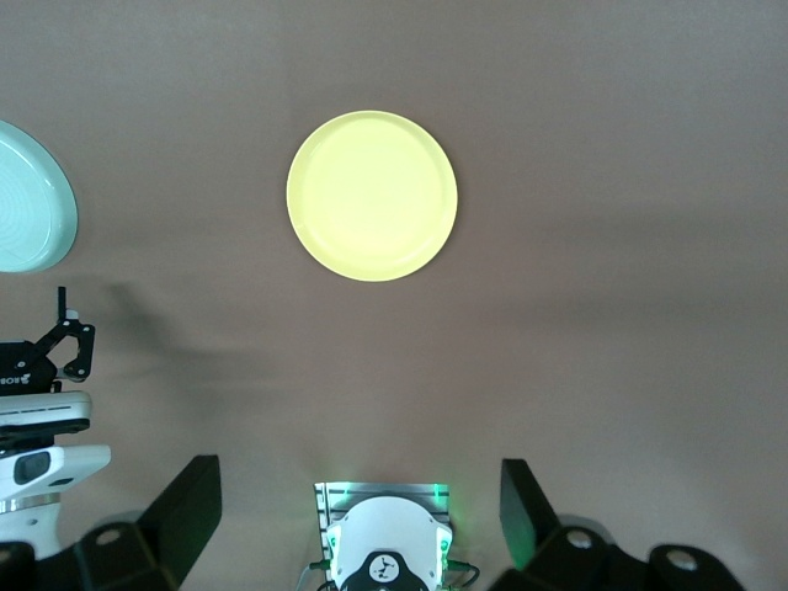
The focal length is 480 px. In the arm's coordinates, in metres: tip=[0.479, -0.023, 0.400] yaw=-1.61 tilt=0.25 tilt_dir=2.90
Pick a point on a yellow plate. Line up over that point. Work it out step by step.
Yellow plate: pixel (371, 181)
Going straight down, the gripper lands at: (401, 222)
Error right in the image ≈ -0.032 m
Error up in the image ≈ 0.046 m
Image right, in the arm's axes = (cos(yaw), sin(yaw)) = (cos(-1.61), sin(-1.61)) = (-0.039, -0.999)
Image up, in the arm's axes = (-sin(yaw), cos(yaw)) = (0.999, -0.039)
Move = error right × image right + error up × image up = -0.032 × (-0.039, -0.999) + 0.046 × (0.999, -0.039) = (0.047, 0.030) m
Target = tip + move = (0.479, -0.023) + (0.047, 0.030) = (0.526, 0.007) m
Distance to move = √(0.047² + 0.030²) = 0.056 m
Lined up before moving (within 0.02 m)? 0.056 ≥ 0.02, so no
